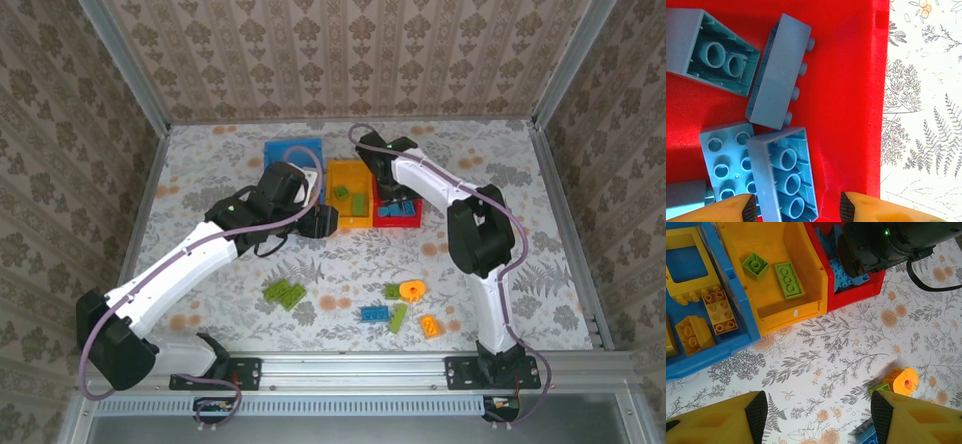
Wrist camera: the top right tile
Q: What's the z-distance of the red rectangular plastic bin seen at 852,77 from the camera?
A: 9.8 cm
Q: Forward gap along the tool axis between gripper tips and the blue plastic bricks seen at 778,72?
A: 4.8 cm
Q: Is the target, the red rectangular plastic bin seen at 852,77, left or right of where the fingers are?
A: Right
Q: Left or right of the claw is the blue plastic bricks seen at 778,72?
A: Left
